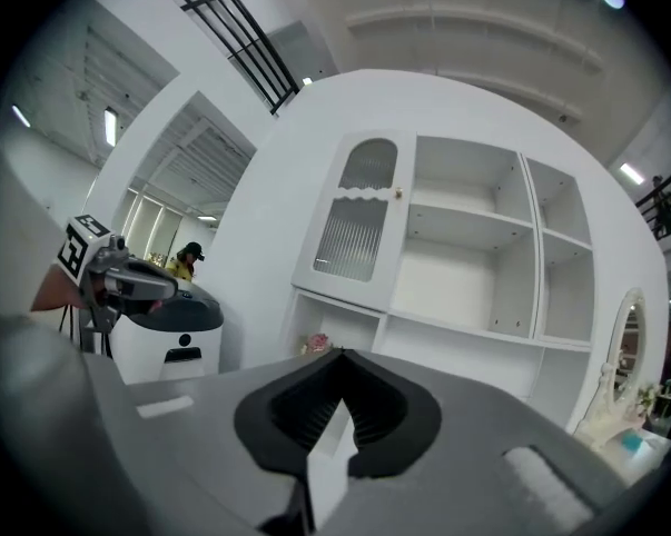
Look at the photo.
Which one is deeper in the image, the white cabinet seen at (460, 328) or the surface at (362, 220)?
The surface at (362, 220).
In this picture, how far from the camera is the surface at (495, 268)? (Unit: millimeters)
485 millimeters.
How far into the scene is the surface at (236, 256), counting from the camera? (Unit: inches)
40.5 inches.
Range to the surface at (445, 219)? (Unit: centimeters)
44.4 centimeters.
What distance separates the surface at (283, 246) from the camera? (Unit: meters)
0.880 meters.
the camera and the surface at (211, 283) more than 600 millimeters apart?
Yes.
